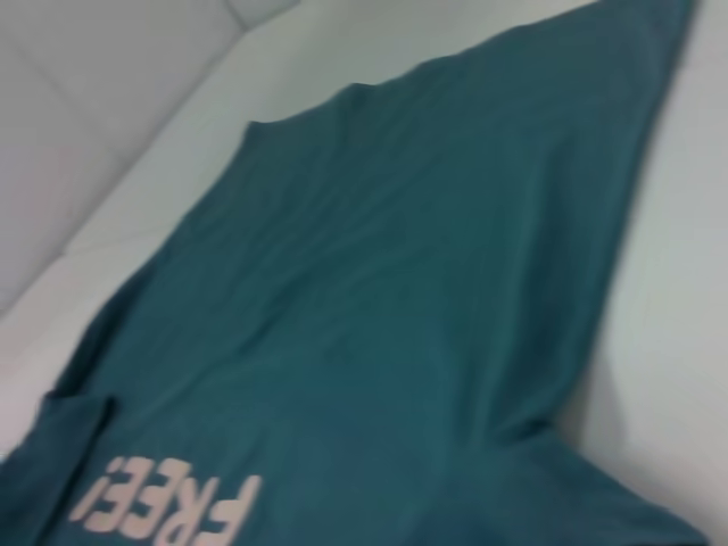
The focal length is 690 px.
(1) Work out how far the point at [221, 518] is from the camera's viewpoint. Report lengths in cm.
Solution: It's about 38.2 cm away.
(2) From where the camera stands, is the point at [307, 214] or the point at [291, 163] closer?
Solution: The point at [307, 214] is the nearer one.
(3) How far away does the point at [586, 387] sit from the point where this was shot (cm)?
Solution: Around 31.3 cm.
